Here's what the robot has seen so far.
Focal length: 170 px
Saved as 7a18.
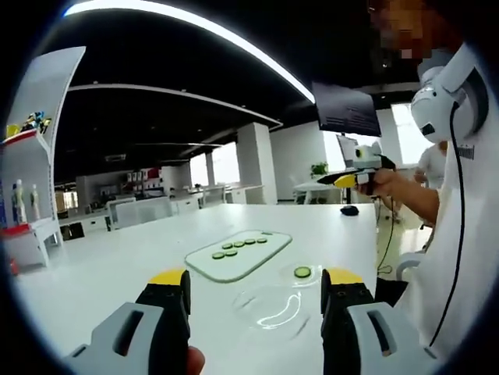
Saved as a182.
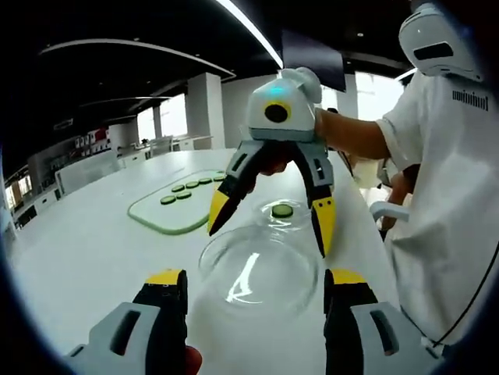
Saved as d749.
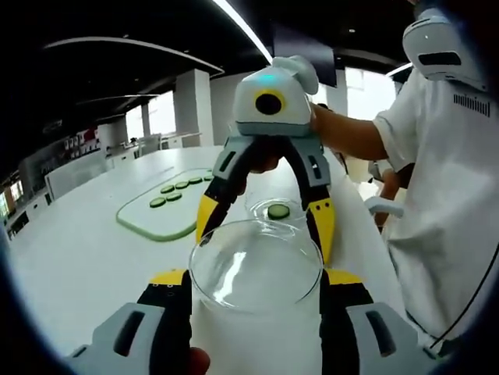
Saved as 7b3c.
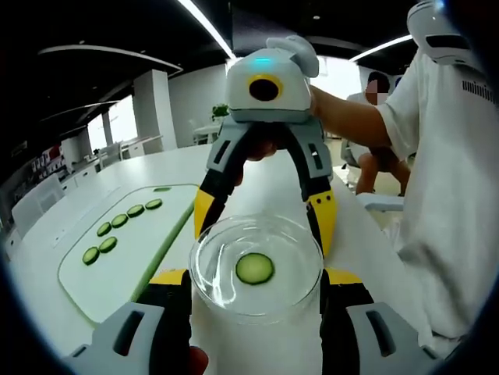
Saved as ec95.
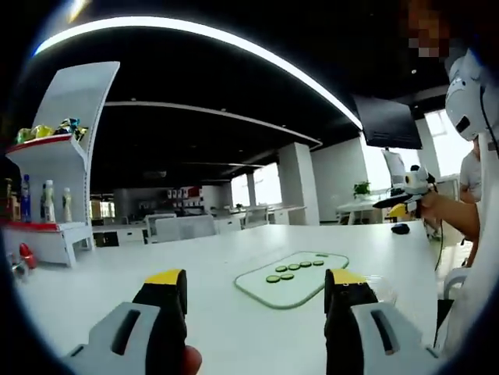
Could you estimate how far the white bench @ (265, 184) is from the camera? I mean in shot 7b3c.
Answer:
approximately 289 mm
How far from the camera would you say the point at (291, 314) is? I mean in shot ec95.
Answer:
approximately 212 mm
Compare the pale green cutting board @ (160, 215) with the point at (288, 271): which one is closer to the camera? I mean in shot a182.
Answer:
the point at (288, 271)
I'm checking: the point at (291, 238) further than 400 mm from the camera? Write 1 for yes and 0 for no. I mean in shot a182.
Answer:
0
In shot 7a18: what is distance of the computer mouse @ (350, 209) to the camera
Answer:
approximately 616 mm
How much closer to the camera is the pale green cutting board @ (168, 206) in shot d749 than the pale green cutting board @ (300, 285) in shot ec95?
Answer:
43 mm
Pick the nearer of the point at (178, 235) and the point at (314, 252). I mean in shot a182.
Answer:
the point at (314, 252)
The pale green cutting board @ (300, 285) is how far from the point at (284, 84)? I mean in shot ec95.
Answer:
approximately 2974 mm
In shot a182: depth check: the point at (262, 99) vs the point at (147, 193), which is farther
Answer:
the point at (147, 193)
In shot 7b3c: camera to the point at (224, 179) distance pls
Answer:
approximately 153 mm
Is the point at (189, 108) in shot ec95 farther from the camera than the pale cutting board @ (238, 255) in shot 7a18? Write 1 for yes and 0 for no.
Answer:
1
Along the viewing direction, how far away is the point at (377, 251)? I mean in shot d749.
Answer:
approximately 142 mm
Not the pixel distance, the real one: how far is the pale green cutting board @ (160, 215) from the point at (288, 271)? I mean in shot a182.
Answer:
approximately 221 mm
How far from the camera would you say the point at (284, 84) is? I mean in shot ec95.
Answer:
approximately 2417 mm
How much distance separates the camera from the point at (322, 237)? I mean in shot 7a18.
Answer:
approximately 449 mm
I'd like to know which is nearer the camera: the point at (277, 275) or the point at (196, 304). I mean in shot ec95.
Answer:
the point at (196, 304)
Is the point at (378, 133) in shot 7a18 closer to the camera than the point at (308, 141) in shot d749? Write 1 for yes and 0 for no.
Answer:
0
